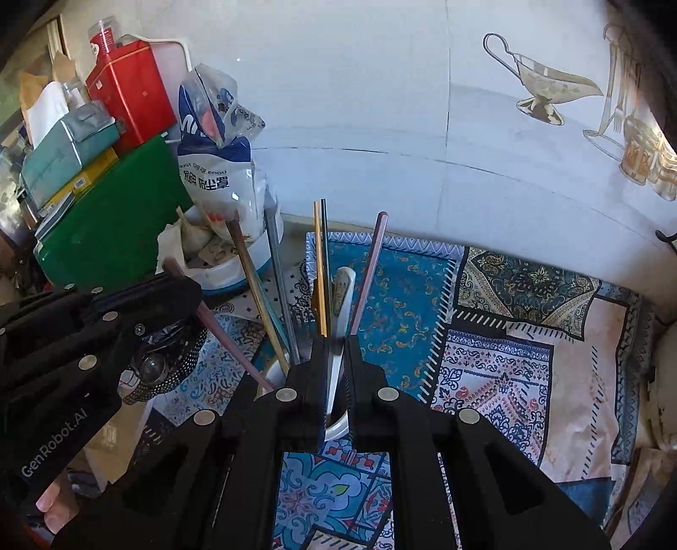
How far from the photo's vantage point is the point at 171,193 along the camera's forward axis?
363mm

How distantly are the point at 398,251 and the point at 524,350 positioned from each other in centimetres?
23.3

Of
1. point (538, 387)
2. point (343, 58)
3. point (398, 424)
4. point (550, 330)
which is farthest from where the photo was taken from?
point (550, 330)

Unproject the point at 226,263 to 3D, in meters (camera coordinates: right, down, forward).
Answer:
(-0.128, -0.020, 0.302)

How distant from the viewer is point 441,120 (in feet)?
0.707

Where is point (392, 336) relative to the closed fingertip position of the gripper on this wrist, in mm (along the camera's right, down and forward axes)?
(78, 35, 192)

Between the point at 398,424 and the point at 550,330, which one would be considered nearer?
the point at 398,424

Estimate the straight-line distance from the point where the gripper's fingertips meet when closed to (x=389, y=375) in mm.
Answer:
192

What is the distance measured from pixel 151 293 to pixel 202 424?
0.199ft

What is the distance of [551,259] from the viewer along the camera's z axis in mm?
266

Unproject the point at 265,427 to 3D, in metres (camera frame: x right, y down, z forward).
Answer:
(-0.018, 0.041, 0.063)

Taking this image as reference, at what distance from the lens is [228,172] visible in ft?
0.844

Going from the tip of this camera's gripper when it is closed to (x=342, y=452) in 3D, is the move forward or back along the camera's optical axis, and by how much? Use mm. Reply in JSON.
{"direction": "forward", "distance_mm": 113}

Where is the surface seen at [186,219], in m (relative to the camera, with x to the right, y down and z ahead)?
(-0.231, -0.096, 0.365)

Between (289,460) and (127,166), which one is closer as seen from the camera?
(289,460)

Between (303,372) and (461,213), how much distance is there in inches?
11.56

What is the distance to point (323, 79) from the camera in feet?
0.742

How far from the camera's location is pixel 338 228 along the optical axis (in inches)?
15.55

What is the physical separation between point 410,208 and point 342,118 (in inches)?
5.73

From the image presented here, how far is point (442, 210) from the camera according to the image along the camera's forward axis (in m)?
0.304

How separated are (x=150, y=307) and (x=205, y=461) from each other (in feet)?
0.222

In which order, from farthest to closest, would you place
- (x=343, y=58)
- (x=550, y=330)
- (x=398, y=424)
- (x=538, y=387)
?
(x=550, y=330), (x=538, y=387), (x=343, y=58), (x=398, y=424)

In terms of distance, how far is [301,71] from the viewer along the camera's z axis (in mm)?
225

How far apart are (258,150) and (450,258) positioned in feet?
1.040

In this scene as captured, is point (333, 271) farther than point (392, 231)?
Yes

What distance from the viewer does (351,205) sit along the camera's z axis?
362 mm

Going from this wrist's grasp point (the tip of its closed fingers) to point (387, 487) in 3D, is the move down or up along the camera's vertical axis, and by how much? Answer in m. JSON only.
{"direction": "down", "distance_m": 0.187}
